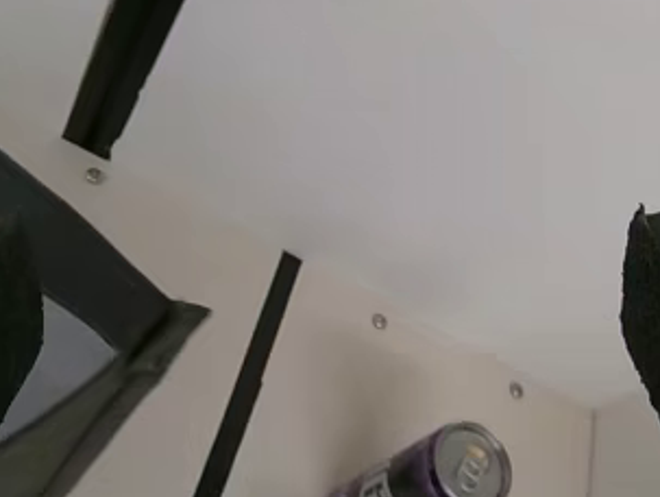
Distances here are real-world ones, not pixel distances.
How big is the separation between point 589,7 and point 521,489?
41.4 centimetres

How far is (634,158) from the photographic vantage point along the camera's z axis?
0.543 metres

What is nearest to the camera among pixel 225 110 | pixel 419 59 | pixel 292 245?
pixel 419 59

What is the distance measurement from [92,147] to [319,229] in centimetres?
18.7

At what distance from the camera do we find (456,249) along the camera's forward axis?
66.2 cm

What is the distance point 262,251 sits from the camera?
2.314ft

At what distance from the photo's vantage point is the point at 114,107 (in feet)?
2.071

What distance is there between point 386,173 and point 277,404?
0.190 metres

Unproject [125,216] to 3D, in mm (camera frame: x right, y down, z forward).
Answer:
(-155, -25, 665)

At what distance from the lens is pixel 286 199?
66.4cm

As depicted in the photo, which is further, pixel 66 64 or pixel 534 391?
pixel 534 391

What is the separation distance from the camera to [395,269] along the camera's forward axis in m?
0.699

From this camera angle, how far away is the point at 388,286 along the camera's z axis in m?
0.718

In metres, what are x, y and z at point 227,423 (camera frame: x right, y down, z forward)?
(-0.071, 0.123, 0.626)

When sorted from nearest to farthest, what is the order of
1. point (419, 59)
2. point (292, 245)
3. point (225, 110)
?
1. point (419, 59)
2. point (225, 110)
3. point (292, 245)

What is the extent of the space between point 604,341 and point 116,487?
394 mm

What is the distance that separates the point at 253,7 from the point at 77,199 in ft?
0.727

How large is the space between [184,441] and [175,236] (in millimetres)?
159

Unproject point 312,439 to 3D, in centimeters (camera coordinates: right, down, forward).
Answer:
(-1.2, 14.0, 64.9)

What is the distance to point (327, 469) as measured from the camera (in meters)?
0.643

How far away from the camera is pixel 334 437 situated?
65.8 centimetres

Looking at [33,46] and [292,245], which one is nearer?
[33,46]

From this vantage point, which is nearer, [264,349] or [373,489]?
[373,489]
